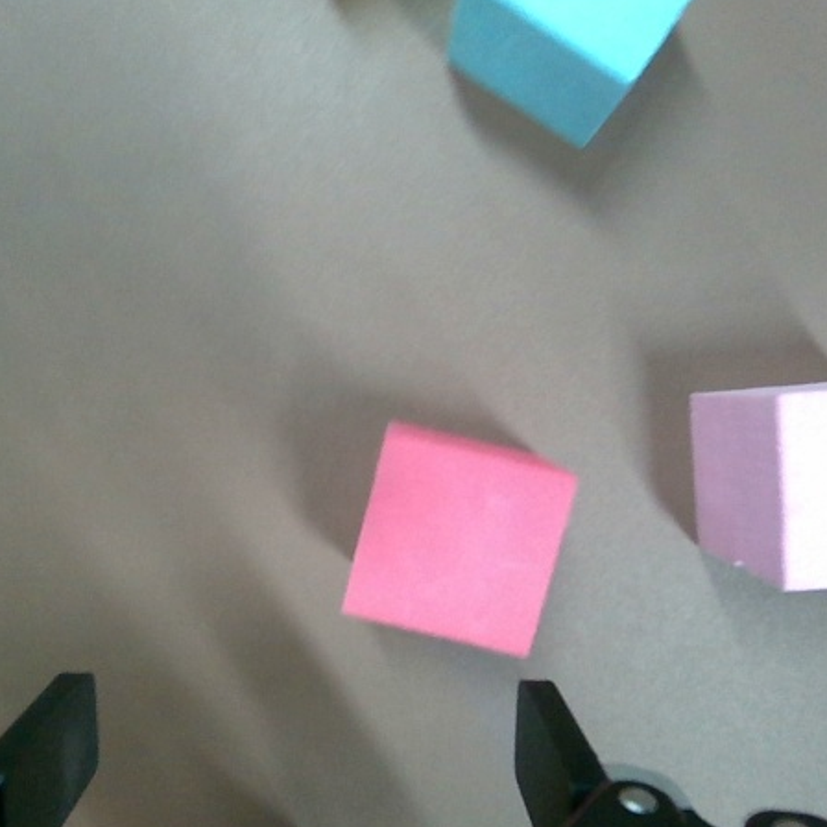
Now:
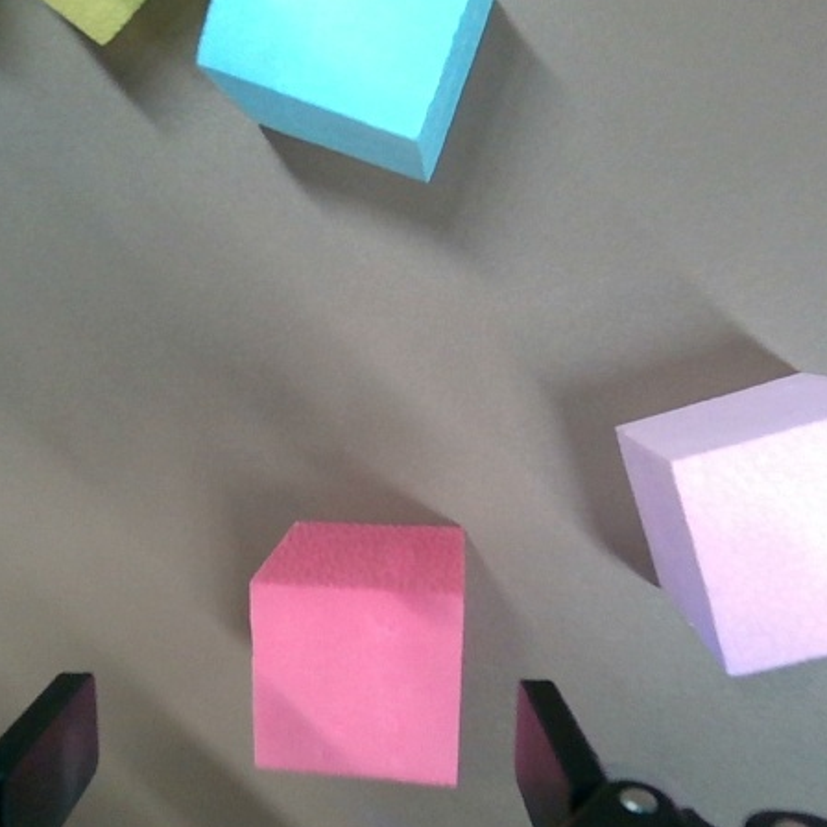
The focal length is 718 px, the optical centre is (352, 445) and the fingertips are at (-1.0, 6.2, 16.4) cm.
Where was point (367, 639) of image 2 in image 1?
[480, 504]
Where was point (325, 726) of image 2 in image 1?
[421, 580]
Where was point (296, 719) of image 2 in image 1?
[396, 566]
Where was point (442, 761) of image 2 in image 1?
[519, 633]
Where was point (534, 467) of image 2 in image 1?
[612, 415]
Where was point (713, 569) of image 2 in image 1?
[794, 492]
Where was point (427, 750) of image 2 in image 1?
[508, 621]
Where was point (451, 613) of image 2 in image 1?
[560, 494]
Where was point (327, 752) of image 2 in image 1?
[416, 607]
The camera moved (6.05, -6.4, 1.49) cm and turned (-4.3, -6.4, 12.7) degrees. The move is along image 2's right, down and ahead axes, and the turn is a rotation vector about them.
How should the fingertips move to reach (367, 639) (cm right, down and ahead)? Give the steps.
In image 1: (480, 504)
Lens distortion: small
Corrected for the turn = (480, 504) rotated by (4.3, 6.4, -12.7) degrees = (568, 412)
Shift in y = 412 - 639 = -227 px
Pixels from centre = 412 - 445 = -33 px
Depth = (focal length × move down - pixels from centre × move ahead) / shift = (718 × (-6.4) - (-33) × 1.49) / (-227) = (-4595.2 - (-49.17)) / (-227) = -4546.03 / (-227) = 20.0 cm
Right of the camera = (x - centre x) × depth / focal length = (367 - 352) × 20.0 / 718 = 0.4 cm
Down from the camera = (y - centre y) × depth / focal length = (639 - 445) × 20.0 / 718 = 5.4 cm
From the fingertips = (right, down, depth) - fingertips = (0.4, 5.4, 20.0) - (-1.0, 6.2, 16.4) = (1.4, -0.8, 3.6) cm
Between the fingers? no
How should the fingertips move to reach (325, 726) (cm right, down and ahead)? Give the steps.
In image 1: (421, 580)
Lens distortion: small
Corrected for the turn = (421, 580) rotated by (4.3, 6.4, -12.7) degrees = (524, 500)
Shift in y = 500 - 726 = -226 px
Pixels from centre = 500 - 445 = 55 px
Depth = (focal length × move down - pixels from centre × move ahead) / shift = (718 × (-6.4) - 55 × 1.49) / (-226) = (-4595.2 - 81.95) / (-226) = -4677.15 / (-226) = 20.7 cm
Right of the camera = (x - centre x) × depth / focal length = (325 - 352) × 20.7 / 718 = -0.8 cm
Down from the camera = (y - centre y) × depth / focal length = (726 - 445) × 20.7 / 718 = 8.1 cm
From the fingertips = (right, down, depth) - fingertips = (-0.8, 8.1, 20.7) - (-1.0, 6.2, 16.4) = (0.2, 1.9, 4.3) cm
Between the fingers? no
